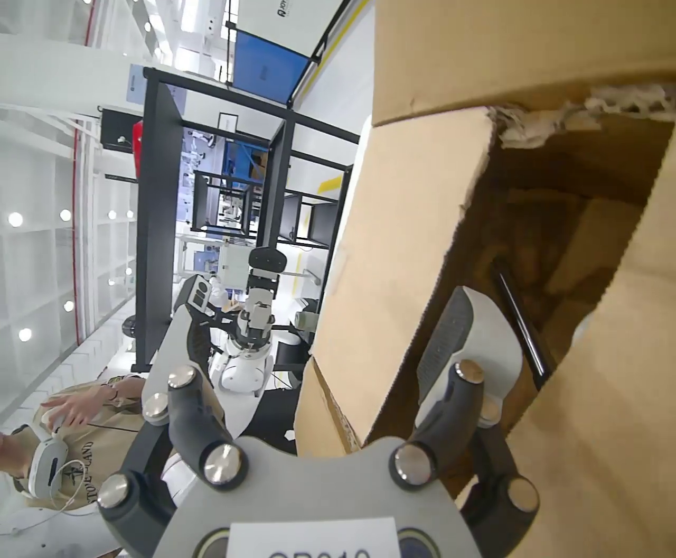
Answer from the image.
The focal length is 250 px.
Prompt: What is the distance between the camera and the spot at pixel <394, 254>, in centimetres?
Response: 17.1 cm.

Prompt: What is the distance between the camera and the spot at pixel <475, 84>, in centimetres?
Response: 10.2 cm.

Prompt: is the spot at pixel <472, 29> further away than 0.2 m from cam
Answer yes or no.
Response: No.

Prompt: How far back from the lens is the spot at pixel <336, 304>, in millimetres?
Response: 243 mm.

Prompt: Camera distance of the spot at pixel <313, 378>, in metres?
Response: 0.271 m.

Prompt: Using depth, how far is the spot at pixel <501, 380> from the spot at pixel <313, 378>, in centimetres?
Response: 21.6 cm.

